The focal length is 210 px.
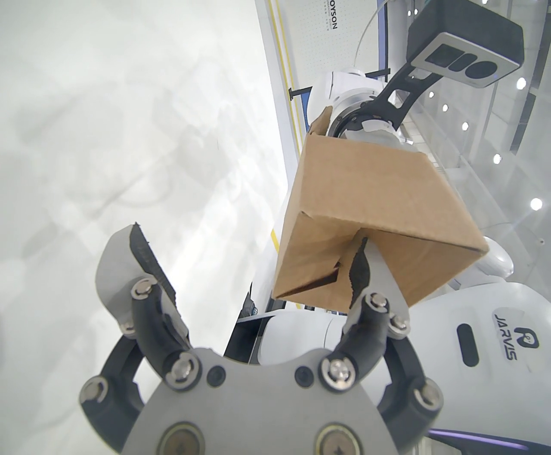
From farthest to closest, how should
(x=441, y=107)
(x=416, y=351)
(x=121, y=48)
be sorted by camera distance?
1. (x=441, y=107)
2. (x=416, y=351)
3. (x=121, y=48)

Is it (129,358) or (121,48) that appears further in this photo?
(121,48)

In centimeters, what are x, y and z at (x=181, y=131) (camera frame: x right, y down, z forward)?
(-10.7, -13.0, 26.6)

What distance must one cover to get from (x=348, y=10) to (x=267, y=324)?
115.75 inches

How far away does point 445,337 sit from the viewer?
0.33 metres

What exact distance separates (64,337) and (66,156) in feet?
0.46

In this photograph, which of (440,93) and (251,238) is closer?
(251,238)

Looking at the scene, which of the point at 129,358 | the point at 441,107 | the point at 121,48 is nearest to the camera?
the point at 129,358

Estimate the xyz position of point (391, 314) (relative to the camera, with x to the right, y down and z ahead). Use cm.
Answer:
(5.0, 3.3, 7.9)

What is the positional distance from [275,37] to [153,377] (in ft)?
10.12

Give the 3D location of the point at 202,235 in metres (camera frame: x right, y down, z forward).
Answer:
(-0.092, 0.006, 0.314)

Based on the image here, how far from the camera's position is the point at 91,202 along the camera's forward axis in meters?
0.17

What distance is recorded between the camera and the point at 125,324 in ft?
0.23

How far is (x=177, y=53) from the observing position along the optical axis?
25.1 centimetres

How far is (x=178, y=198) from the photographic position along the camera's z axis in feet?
0.87

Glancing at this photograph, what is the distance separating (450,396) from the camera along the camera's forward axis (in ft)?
0.94

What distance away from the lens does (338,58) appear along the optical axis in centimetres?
222.6

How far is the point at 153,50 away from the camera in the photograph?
218 millimetres

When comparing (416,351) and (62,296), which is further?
(416,351)

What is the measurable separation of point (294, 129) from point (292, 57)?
83.1cm

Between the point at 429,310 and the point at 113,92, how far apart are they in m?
0.59

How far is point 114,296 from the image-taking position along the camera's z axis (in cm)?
7.2

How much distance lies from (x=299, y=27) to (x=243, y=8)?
256.0cm
